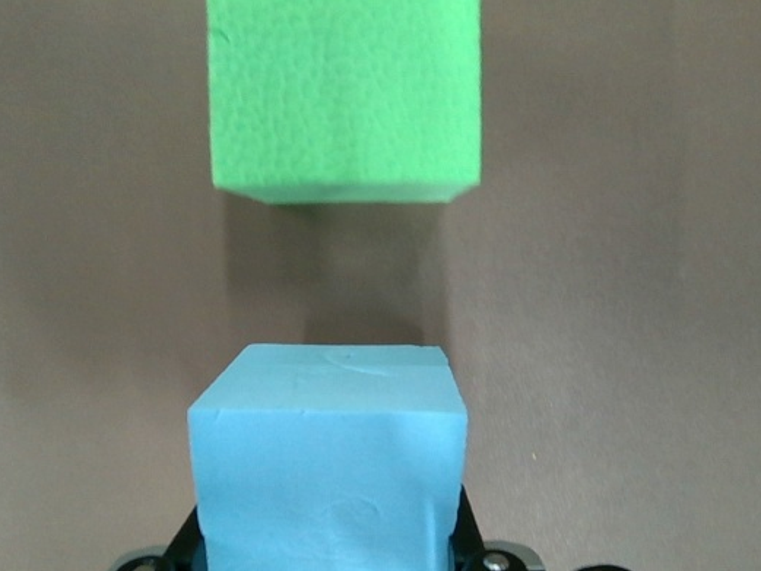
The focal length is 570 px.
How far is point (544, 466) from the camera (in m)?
0.19
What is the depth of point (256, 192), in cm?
13.7
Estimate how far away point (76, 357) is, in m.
0.19
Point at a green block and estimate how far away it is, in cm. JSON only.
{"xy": [346, 54], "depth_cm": 12.0}
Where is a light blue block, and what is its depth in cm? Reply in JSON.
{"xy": [327, 449], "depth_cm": 11.7}
